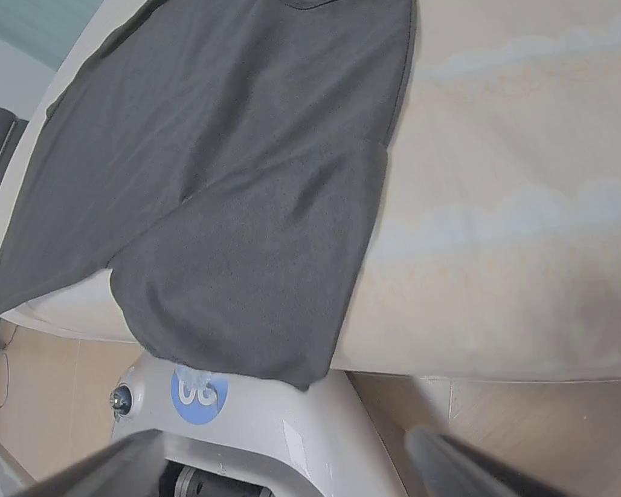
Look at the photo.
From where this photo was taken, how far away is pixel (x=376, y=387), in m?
0.490 m

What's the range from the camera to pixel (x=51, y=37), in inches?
60.1 in

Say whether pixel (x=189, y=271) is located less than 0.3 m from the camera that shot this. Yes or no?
yes

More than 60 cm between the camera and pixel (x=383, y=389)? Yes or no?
no

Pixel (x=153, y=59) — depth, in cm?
28.1 cm

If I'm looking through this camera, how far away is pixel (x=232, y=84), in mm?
190 mm

